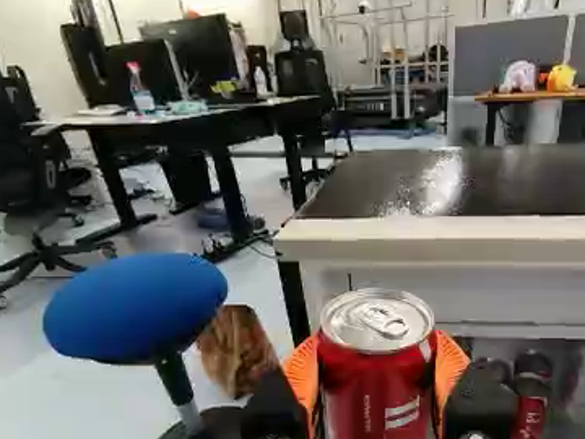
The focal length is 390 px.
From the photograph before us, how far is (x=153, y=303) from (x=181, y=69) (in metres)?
2.08

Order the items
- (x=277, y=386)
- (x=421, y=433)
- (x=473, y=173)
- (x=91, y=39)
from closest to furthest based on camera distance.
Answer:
1. (x=277, y=386)
2. (x=421, y=433)
3. (x=473, y=173)
4. (x=91, y=39)

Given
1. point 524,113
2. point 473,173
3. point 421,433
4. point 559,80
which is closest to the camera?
point 421,433

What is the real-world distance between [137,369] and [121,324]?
0.98 m

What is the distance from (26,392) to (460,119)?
3.33 metres

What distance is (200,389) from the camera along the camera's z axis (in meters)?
1.36

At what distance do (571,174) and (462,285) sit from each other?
0.20 metres

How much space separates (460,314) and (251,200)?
3.28m

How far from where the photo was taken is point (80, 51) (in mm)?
4988

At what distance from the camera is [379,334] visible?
6.29 inches

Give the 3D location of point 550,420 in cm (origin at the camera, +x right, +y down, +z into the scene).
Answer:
(39.1, 30.6, 49.6)

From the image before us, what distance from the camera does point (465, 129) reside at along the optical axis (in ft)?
10.91

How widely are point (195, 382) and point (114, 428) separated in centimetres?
26.6

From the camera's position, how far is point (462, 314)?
0.38 meters

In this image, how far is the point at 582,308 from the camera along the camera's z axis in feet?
1.13

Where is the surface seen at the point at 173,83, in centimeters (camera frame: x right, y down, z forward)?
(-60.4, -69.5, 238.0)

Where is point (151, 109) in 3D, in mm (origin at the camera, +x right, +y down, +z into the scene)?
(-729, -566, 2424)

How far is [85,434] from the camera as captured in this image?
126.3 cm

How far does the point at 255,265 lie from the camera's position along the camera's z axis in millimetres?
2276

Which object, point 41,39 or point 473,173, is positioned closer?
point 473,173

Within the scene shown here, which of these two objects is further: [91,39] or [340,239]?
[91,39]

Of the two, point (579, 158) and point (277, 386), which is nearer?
point (277, 386)

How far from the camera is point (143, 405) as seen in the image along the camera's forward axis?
4.393ft
